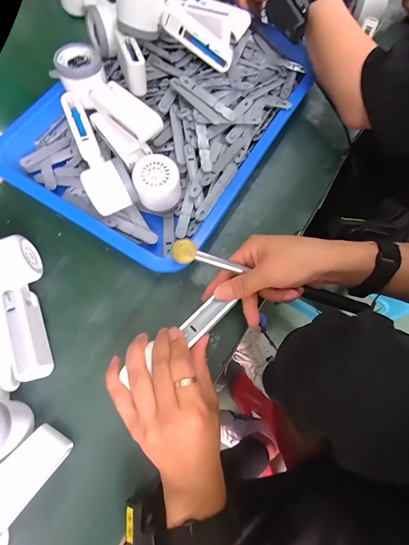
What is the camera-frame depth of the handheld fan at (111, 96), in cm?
33.7
